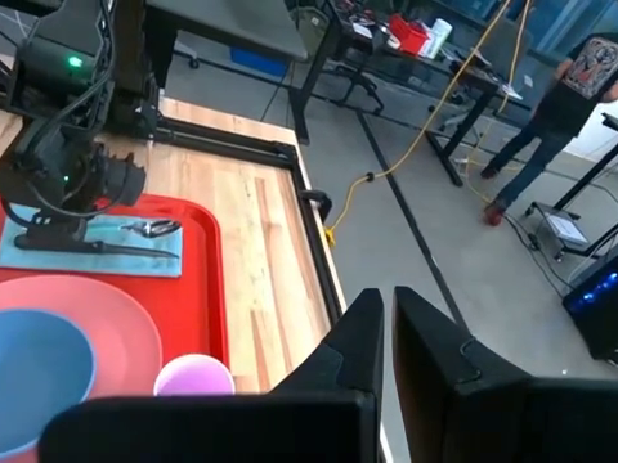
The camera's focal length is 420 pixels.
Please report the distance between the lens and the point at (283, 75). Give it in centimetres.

It's 356.4 centimetres away.

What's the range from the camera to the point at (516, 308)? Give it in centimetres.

The depth is 258.3 centimetres.

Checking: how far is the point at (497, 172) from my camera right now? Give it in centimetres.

Approximately 379.4 centimetres.

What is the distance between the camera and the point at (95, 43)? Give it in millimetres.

Estimated at 445 millimetres.

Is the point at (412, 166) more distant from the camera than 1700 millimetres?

Yes

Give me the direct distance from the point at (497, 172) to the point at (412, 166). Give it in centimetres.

approx 99.1 centimetres

